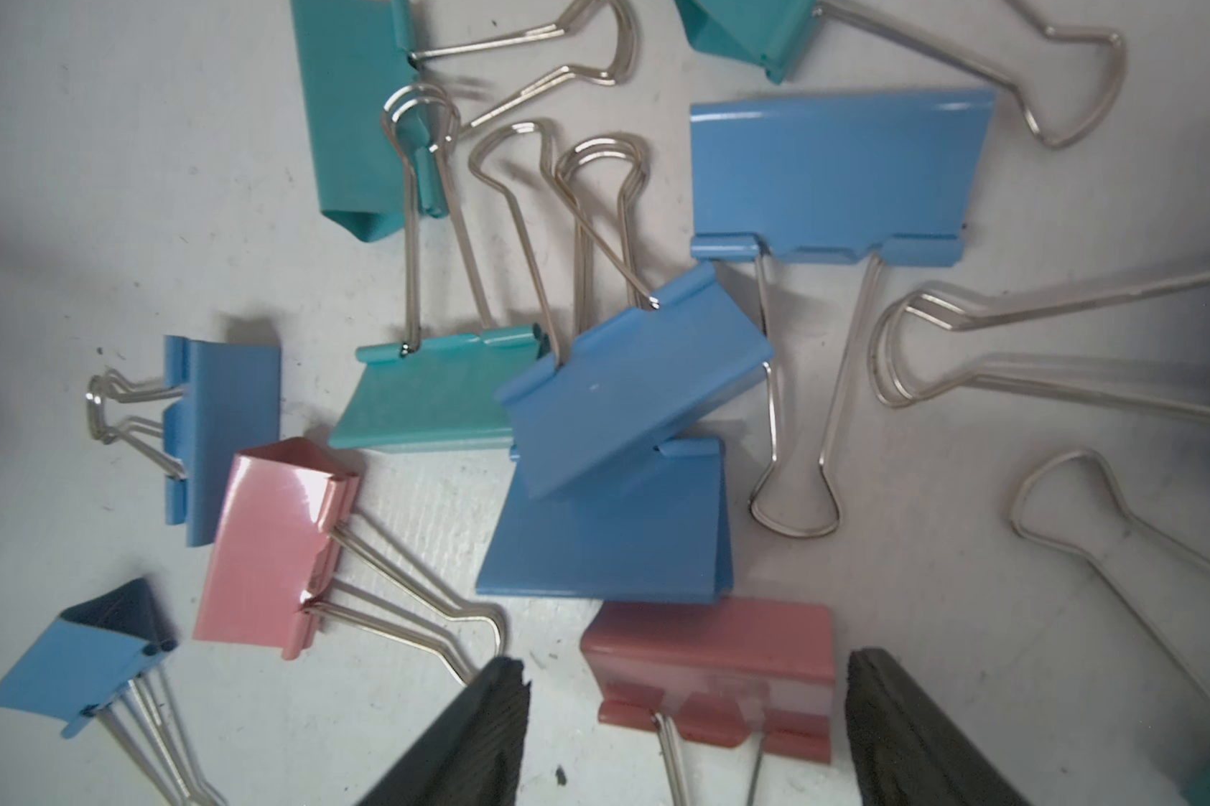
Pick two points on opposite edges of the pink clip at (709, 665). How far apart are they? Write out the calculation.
Physical size: about 2.8 cm
Edge pixels: (701, 742), (716, 603)
Size in pixels = sqrt((716 - 701)^2 + (742 - 603)^2) = 140 px
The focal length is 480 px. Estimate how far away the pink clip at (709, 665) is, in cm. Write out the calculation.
Depth = focal length * physical size / size in pixels = 480 * 2.8 / 140 = 9.6 cm
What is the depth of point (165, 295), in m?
0.141
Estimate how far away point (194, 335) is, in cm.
13.9
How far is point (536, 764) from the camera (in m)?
0.119
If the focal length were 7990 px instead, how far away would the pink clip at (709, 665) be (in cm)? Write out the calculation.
Depth = focal length * physical size / size in pixels = 7990 * 2.8 / 140 = 159.8 cm
